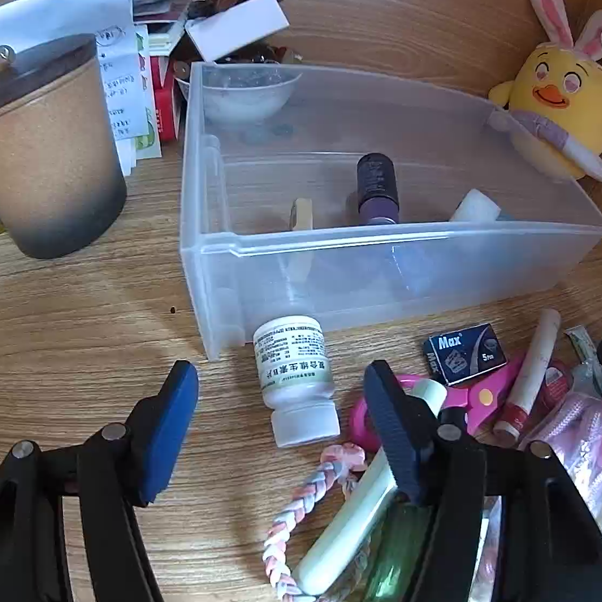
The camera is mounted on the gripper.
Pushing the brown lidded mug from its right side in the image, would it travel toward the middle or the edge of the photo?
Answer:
the edge
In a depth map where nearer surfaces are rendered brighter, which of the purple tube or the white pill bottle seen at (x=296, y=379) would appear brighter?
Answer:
the white pill bottle
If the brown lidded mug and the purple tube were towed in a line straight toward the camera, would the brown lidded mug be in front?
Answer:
yes
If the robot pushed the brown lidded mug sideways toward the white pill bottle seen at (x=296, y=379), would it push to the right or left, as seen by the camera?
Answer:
right
